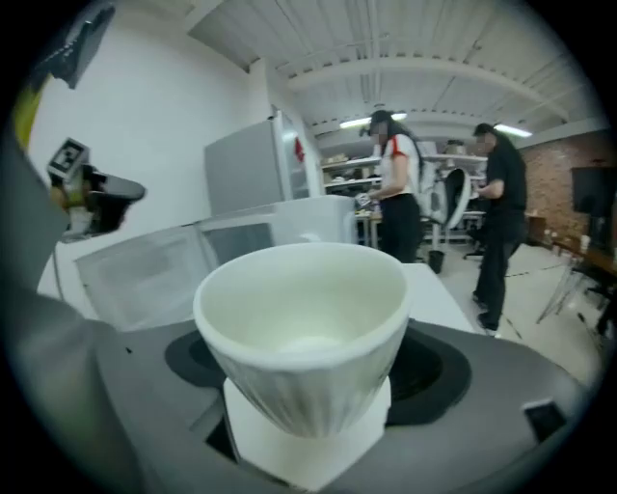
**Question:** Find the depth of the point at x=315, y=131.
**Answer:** 296.7 cm

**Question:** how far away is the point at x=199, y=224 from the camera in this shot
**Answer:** 37.1 cm

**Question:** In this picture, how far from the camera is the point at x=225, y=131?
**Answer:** 93.1 cm

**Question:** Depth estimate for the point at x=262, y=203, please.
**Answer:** 72.1 cm

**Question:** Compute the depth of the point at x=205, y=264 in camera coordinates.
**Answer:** 40.1 cm

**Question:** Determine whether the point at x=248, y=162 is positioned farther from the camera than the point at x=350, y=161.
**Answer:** No

